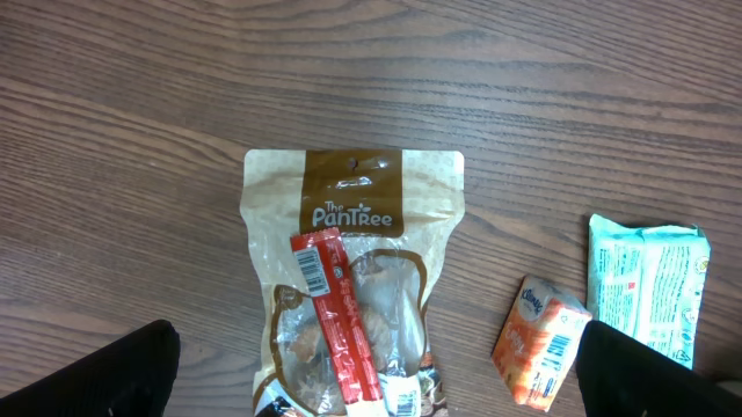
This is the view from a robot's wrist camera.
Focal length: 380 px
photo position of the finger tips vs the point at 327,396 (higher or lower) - higher
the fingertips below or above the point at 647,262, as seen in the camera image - below
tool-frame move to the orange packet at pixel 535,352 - right by 10.6 cm, down by 11.9 cm, forward by 10.7 cm
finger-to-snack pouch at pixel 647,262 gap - 25.1 cm
